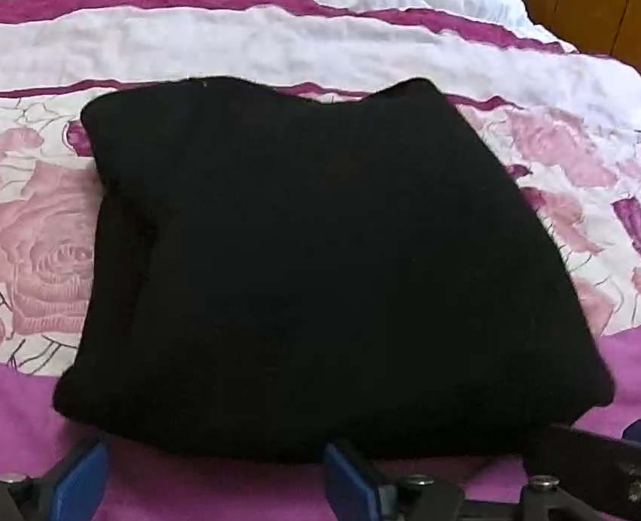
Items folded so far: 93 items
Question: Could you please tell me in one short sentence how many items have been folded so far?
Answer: So far, 93 items have been folded.

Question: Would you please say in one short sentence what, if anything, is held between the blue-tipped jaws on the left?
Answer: Nothing is held between those jaws.

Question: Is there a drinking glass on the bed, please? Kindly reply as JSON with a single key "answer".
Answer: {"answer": "no"}

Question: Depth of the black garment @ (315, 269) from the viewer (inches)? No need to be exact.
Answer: 8 in

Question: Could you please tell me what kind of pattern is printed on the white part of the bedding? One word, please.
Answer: Floral

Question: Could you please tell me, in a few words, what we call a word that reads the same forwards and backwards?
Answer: A palindrome

